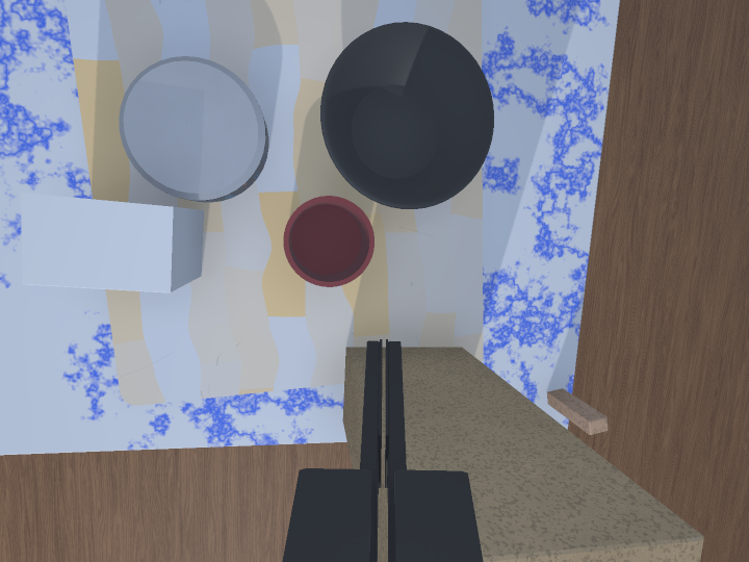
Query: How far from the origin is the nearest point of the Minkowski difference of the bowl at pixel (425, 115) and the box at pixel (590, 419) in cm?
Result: 19.5
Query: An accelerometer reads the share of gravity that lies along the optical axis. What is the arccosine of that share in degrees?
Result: 13
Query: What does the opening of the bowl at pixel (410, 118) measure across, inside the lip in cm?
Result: 11.0
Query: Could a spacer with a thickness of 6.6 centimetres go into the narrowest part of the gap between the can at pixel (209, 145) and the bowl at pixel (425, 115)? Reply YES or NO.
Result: NO
